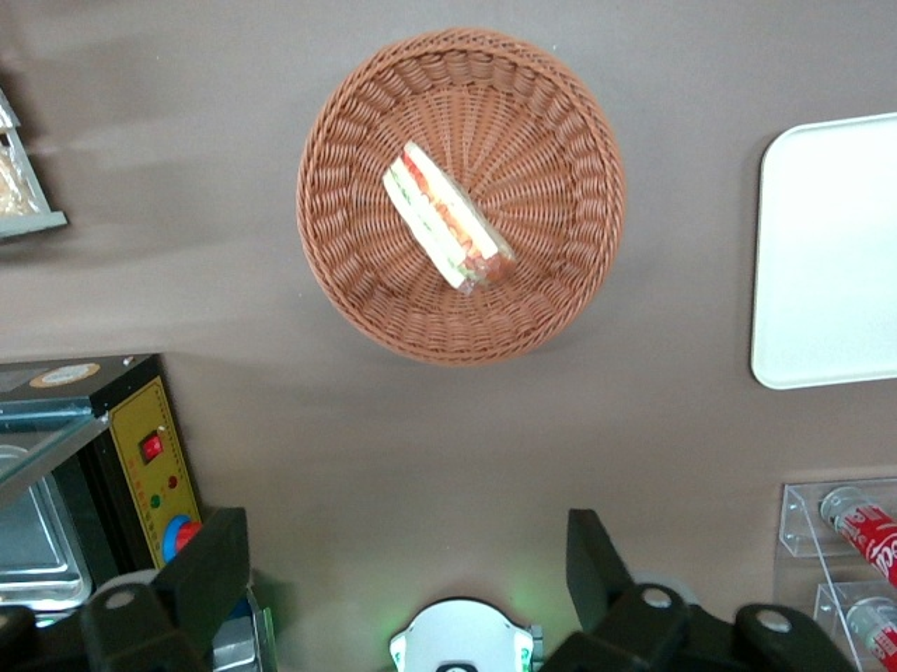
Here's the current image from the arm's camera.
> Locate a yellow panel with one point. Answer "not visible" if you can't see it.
(147, 464)
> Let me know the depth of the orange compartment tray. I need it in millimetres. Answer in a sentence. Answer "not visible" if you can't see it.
not visible
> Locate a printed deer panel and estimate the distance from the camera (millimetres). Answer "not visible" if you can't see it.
not visible
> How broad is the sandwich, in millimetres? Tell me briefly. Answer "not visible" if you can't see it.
Around 54 mm, I'd say.
